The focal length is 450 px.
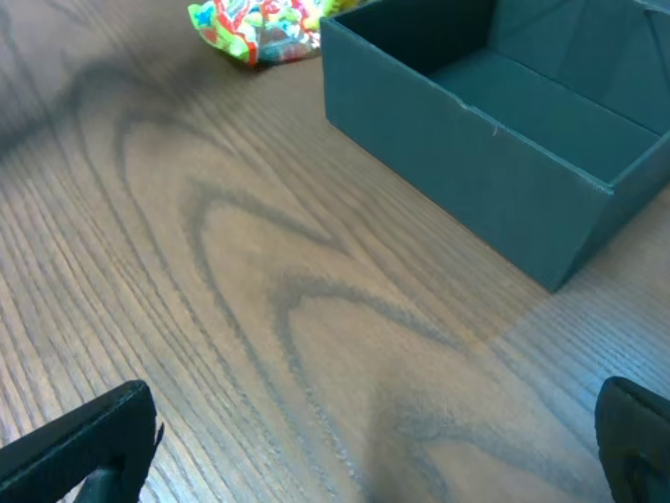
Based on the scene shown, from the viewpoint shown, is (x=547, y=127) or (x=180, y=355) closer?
(x=180, y=355)

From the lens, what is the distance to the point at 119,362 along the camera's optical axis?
23.1 cm

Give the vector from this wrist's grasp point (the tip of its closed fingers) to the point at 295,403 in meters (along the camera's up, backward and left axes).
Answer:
(-0.036, -0.119, 0.025)

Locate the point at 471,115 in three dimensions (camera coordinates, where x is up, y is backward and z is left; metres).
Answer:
(0.066, -0.214, -0.066)

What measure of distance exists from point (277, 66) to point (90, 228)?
0.675ft

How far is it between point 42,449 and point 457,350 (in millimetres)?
188

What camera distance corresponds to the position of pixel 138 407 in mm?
95

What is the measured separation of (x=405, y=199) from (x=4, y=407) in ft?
0.77

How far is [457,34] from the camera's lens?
35.3 cm

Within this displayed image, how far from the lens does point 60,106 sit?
1.200 ft

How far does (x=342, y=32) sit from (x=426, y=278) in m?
0.15

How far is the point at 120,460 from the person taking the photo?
0.09 m

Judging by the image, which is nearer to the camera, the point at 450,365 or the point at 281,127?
the point at 450,365

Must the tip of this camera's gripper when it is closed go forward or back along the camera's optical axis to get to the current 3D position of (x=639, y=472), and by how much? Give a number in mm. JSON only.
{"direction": "back", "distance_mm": 20}

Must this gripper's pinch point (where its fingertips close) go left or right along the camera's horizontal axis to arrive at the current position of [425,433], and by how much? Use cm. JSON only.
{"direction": "right", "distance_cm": 3.4}

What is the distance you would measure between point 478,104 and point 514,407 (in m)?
0.23

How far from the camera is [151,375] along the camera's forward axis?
0.741 ft

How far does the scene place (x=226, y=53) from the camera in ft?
1.34

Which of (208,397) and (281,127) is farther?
(281,127)

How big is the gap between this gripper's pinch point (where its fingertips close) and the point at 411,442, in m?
0.12

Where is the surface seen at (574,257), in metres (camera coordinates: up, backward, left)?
(-0.003, -0.214, -0.118)

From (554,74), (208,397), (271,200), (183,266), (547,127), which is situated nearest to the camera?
(208,397)

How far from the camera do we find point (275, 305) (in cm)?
24.7

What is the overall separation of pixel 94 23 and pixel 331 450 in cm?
45.7

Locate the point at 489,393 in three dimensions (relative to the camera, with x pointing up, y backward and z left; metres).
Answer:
(-0.067, -0.211, -0.074)

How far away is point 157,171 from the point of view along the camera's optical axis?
0.32 metres

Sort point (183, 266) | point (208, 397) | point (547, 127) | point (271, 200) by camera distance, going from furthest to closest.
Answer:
point (547, 127) > point (271, 200) > point (183, 266) > point (208, 397)
